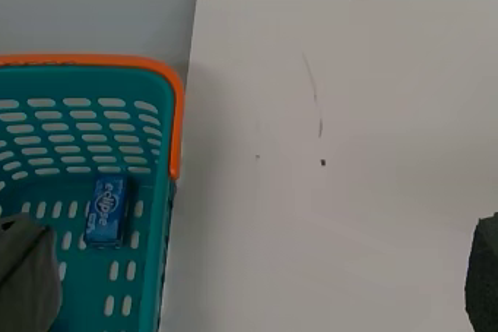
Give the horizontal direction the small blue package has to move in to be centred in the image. Right.
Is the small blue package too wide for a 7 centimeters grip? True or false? False.
